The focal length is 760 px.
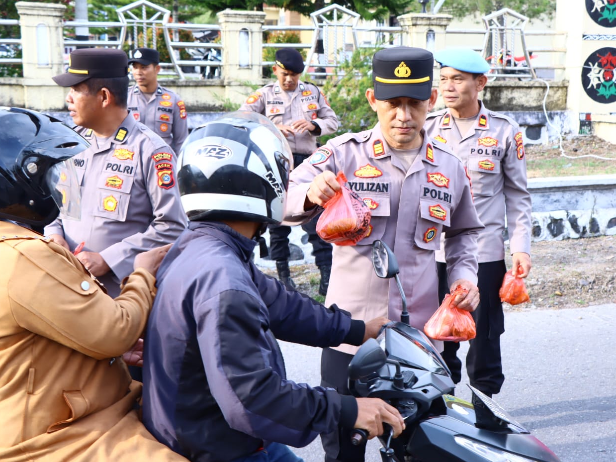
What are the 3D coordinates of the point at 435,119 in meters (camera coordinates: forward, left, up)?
(4.67, -0.78, 0.69)

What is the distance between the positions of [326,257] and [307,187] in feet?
14.9

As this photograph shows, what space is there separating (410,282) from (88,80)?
1796 mm

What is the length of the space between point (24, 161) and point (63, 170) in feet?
0.65

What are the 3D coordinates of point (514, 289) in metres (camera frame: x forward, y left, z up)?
(4.13, -1.13, -0.32)

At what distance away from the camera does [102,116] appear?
376 cm

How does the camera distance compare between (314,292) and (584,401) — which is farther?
(314,292)

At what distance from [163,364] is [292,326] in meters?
0.54

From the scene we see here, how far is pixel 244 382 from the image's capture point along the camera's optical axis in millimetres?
1936

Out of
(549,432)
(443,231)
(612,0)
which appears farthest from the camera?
(612,0)

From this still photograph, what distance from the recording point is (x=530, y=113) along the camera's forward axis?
16.1 m

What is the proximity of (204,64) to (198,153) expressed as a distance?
41.8 feet

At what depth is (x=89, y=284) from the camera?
83.4 inches

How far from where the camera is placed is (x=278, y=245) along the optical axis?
298 inches

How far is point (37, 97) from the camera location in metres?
13.8

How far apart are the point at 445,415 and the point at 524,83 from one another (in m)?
15.0

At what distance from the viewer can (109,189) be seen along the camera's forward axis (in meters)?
3.77

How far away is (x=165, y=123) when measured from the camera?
27.2ft

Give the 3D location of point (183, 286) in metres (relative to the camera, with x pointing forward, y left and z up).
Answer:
(2.03, 0.33, -0.15)

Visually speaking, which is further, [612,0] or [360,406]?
[612,0]

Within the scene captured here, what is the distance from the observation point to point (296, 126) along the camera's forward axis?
827 cm

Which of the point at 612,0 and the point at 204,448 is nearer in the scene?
the point at 204,448

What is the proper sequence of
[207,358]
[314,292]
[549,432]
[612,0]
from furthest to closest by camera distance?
1. [612,0]
2. [314,292]
3. [549,432]
4. [207,358]
